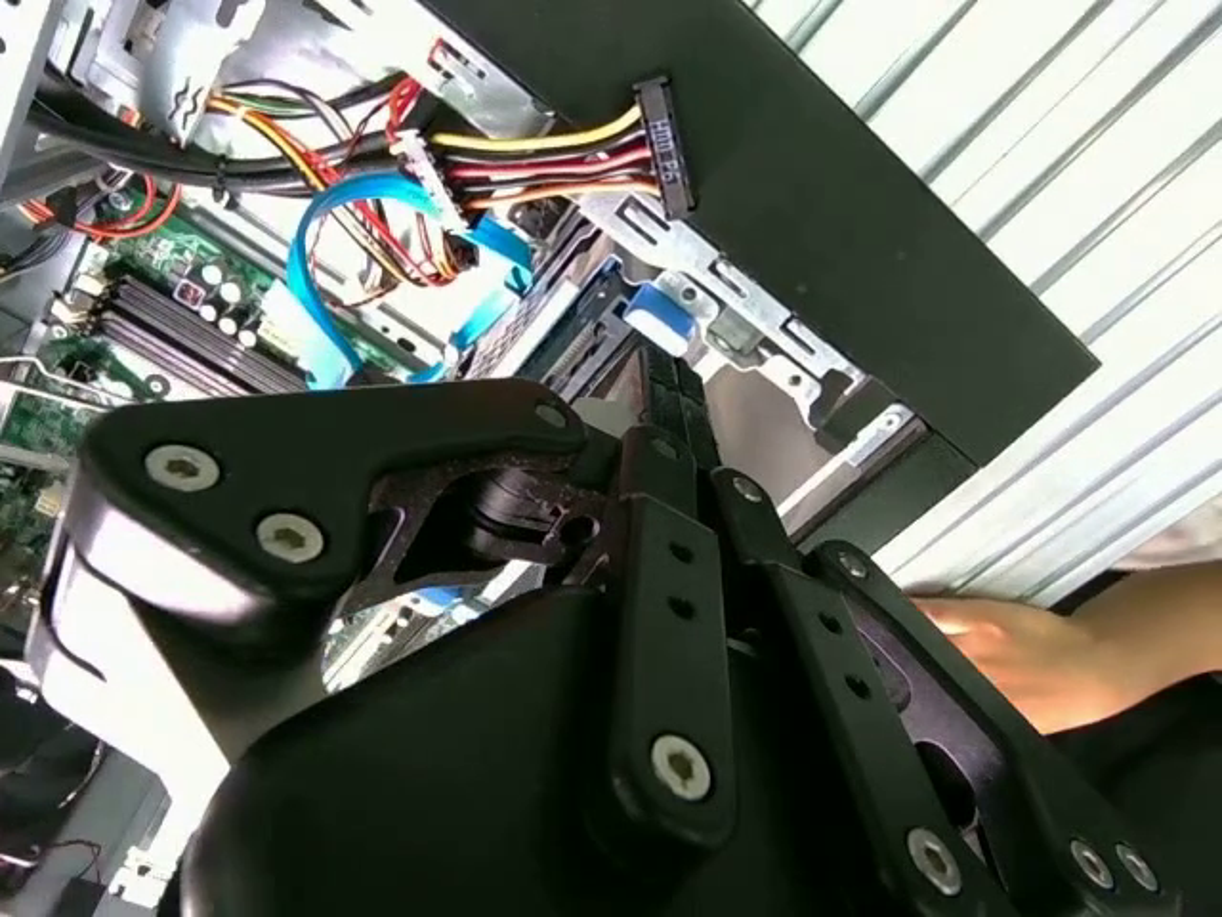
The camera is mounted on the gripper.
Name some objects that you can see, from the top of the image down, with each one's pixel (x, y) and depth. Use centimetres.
metal drive bracket: [191, 50], 23.6 cm
metal drive bracket: [453, 69], 14.2 cm
black power connector: [653, 96], 12.9 cm
multicolored wire bundle: [613, 157], 14.0 cm
multicolored wire bundle: [367, 224], 24.7 cm
blue flat cable: [487, 234], 21.6 cm
green motherboard: [170, 255], 31.3 cm
blue plastic latch: [650, 312], 17.5 cm
metal drive bracket: [737, 318], 18.6 cm

